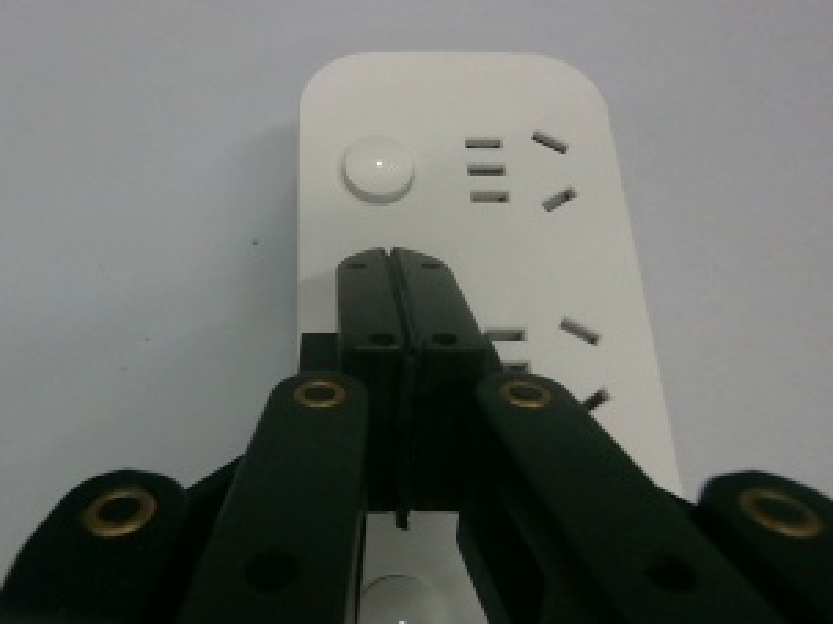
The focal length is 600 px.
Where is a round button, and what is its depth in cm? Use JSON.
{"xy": [378, 158], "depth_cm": 12.6}
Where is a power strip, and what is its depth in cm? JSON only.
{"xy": [457, 163], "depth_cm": 12.8}
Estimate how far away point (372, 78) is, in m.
0.14
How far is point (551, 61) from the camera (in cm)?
13.8
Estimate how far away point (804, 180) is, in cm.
16.5
